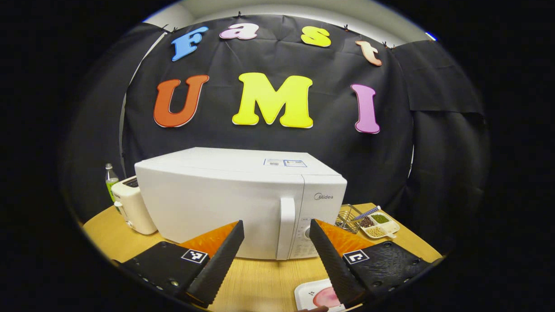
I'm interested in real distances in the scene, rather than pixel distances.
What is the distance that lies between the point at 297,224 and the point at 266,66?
0.708 meters

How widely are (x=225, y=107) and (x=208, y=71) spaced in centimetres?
25.7

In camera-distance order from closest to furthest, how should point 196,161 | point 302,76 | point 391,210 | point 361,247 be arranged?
point 361,247 → point 196,161 → point 302,76 → point 391,210

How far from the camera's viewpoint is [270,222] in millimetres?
207

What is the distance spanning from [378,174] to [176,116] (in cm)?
103.6

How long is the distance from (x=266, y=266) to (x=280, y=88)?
2.317 ft

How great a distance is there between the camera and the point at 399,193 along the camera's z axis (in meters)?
0.625

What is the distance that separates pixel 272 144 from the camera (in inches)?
23.21

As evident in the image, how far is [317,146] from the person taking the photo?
1.952 feet

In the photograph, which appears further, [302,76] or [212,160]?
[302,76]

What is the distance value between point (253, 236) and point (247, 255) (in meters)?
0.079

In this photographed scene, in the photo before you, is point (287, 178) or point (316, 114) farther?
point (316, 114)

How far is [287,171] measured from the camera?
232 millimetres

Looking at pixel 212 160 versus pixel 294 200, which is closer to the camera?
pixel 294 200

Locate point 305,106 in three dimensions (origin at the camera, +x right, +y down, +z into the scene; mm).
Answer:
(119, -246, 587)

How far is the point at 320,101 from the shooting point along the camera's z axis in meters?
0.587

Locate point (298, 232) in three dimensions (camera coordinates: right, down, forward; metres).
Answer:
(0.036, 0.150, 0.218)

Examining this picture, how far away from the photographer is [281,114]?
58.5cm

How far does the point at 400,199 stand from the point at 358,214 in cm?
59.3

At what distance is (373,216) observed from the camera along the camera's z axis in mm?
394

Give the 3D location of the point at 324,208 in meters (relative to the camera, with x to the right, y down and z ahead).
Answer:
(0.074, 0.094, 0.209)

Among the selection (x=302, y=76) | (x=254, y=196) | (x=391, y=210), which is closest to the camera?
(x=254, y=196)

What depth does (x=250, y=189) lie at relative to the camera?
0.634 feet
